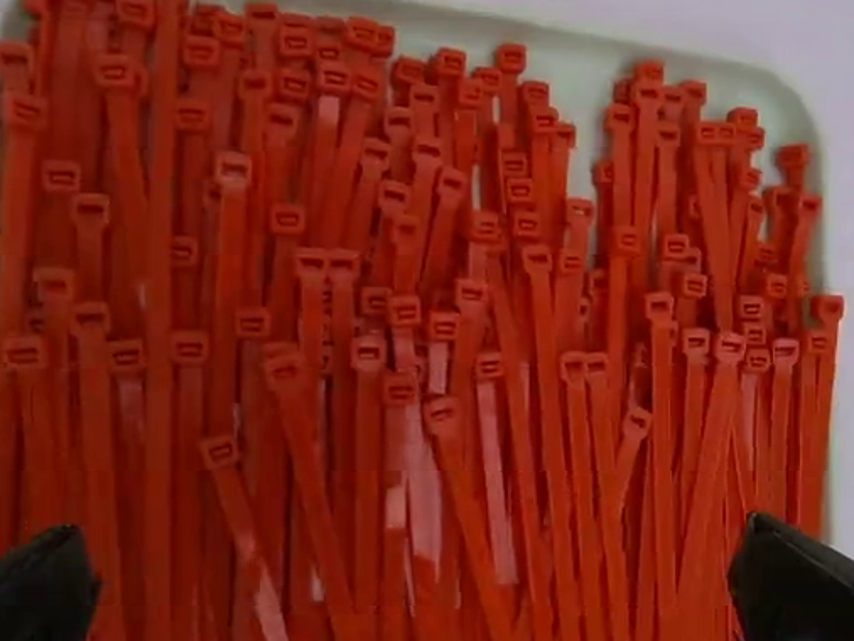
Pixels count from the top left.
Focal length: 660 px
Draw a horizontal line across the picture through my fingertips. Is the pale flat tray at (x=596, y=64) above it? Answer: yes
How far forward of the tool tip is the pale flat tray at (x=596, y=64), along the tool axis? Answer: 0.165 metres
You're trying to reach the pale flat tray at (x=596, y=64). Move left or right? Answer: right
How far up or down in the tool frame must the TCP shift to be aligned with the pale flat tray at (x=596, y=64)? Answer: 0.051 metres up
